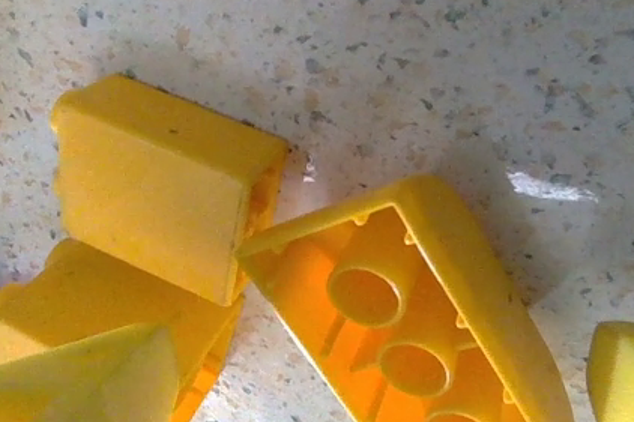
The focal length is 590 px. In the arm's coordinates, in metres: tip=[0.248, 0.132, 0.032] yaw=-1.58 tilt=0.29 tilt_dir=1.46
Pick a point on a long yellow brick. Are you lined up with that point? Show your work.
Long yellow brick: pixel (415, 344)
Where the gripper would land: (383, 343)
Error right in the image: about 0.005 m
Error up in the image: about 0.001 m
Image right, in the arm's axes = (cos(yaw), sin(yaw)) = (cos(-1.58), sin(-1.58)) = (-0.009, -1.000)
Image up, in the arm's axes = (-sin(yaw), cos(yaw)) = (1.000, -0.009)
Move = error right * image right + error up * image up = 0.005 * (-0.009, -1.000) + 0.001 * (1.000, -0.009) = (0.001, -0.005) m
Goal = tip + move = (0.248, 0.132) + (0.001, -0.005) = (0.249, 0.127) m
Distance to move = sqrt(0.001^2 + (-0.005)^2) = 0.005 m
Lined up (within 0.02 m)? 0.005 < 0.02, so yes
